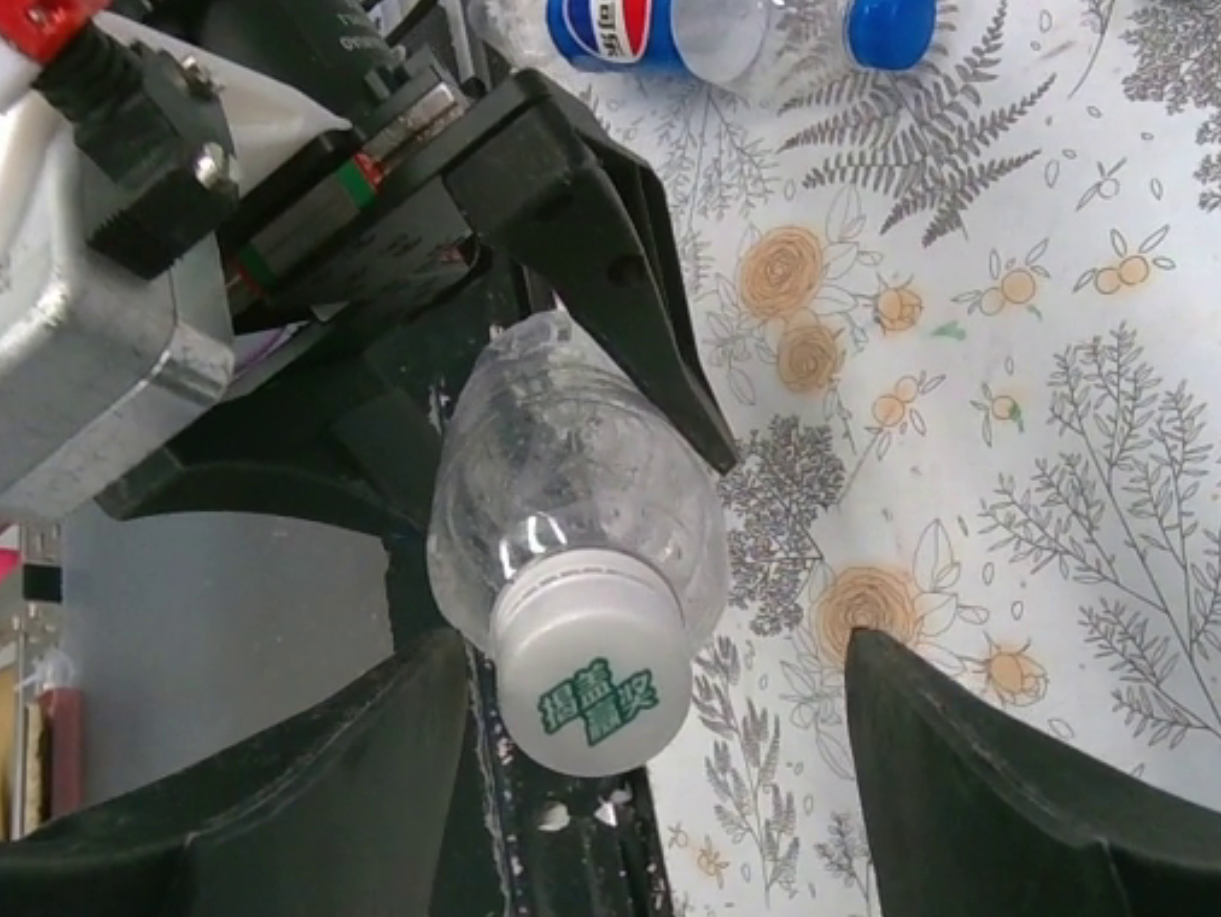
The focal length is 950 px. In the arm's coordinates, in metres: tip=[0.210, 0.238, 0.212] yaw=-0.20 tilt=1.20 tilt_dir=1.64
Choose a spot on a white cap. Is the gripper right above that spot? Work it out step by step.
White cap: at (592, 650)
Going straight down, the gripper lands at: (655, 648)
Gap right in the picture ≈ -0.001 m
Gap up in the picture ≈ -0.002 m
Picture right, in the arm's axes = (cos(yaw), sin(yaw)) = (cos(-0.20), sin(-0.20)) = (0.980, -0.199)
Picture up, in the arm's axes = (-sin(yaw), cos(yaw)) = (0.199, 0.980)
Move = gap right · picture right + gap up · picture up = -0.001 · (0.980, -0.199) + (-0.002) · (0.199, 0.980) = (-0.001, -0.002) m
Goal = tip + move = (0.210, 0.238) + (-0.001, -0.002) = (0.209, 0.236) m
Length of the move = √((-0.001)² + (-0.002)²) = 0.002 m
Lined up (within 0.02 m)? 0.002 < 0.02, so yes
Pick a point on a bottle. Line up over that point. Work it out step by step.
Bottle: at (570, 462)
Going straight down, the gripper lands at: (655, 648)
Gap right in the picture ≈ -0.032 m
Gap up in the picture ≈ 0.041 m
Picture right, in the arm's axes = (cos(yaw), sin(yaw)) = (cos(-0.20), sin(-0.20)) = (0.980, -0.199)
Picture up, in the arm's axes = (-sin(yaw), cos(yaw)) = (0.199, 0.980)
Move = gap right · picture right + gap up · picture up = -0.032 · (0.980, -0.199) + 0.041 · (0.199, 0.980) = (-0.023, 0.047) m
Goal = tip + move = (0.210, 0.238) + (-0.023, 0.047) = (0.187, 0.285) m
Length of the move = √((-0.023)² + 0.047²) = 0.052 m
Lined up to begin with (within 0.02 m)? 0.052 ≥ 0.02, so no
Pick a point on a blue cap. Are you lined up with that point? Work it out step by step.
Blue cap: at (891, 20)
Going straight down, the gripper lands at: (655, 648)
Gap right in the picture ≈ -0.006 m, after correcting for the viewing angle (in raw pixels, the point is right of the landing spot)
Gap up in the picture ≈ 0.230 m
Picture right, in the arm's axes = (cos(yaw), sin(yaw)) = (cos(-0.20), sin(-0.20)) = (0.980, -0.199)
Picture up, in the arm's axes = (-sin(yaw), cos(yaw)) = (0.199, 0.980)
Move = gap right · picture right + gap up · picture up = -0.006 · (0.980, -0.199) + 0.230 · (0.199, 0.980) = (0.040, 0.227) m
Goal = tip + move = (0.210, 0.238) + (0.040, 0.227) = (0.250, 0.465) m
Length of the move = √(0.040² + 0.227²) = 0.230 m
Lined up (within 0.02 m)? 0.230 ≥ 0.02, so no
